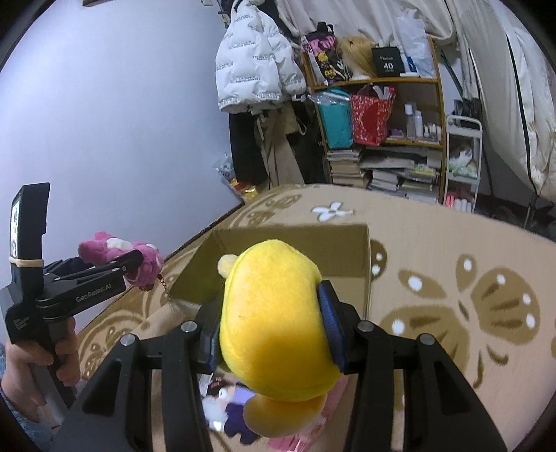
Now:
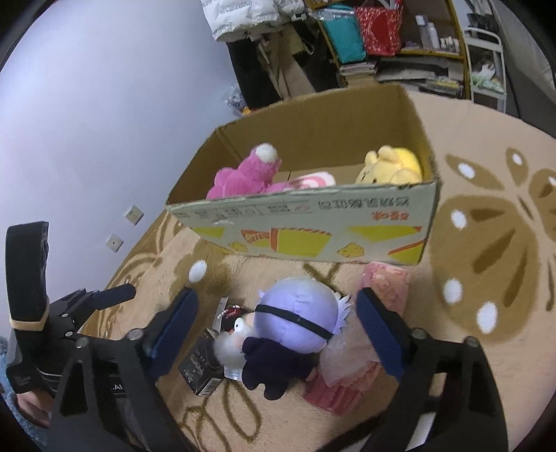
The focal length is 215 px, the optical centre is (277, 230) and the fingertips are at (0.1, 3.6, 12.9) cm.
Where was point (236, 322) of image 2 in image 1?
[220, 390]
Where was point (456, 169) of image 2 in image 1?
[406, 283]
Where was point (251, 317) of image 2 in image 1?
[233, 389]
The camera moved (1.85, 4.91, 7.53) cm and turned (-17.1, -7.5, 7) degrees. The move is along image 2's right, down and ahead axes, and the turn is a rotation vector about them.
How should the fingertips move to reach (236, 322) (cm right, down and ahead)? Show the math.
Same point in image 1: (220, 390)
Lens distortion: too large to triangulate
Depth ≈ 17.7 cm
Right of the camera ≈ -3.7 cm
Down from the camera ≈ 8.2 cm
From the fingertips = (right, down, depth) - fingertips = (-3.7, 8.2, 17.7) - (0.1, 3.6, 12.9) = (-3.8, 4.6, 4.8) cm
Between the fingers? no
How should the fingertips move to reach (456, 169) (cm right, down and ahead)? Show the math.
Same point in image 1: (406, 283)
Lens distortion: too large to triangulate
Depth ≈ 19.0 cm
Right of the camera ≈ 22.4 cm
Down from the camera ≈ -7.6 cm
From the fingertips = (right, down, depth) - fingertips = (22.4, -7.6, 19.0) - (0.1, 3.6, 12.9) = (22.3, -11.2, 6.1) cm
Between the fingers? no
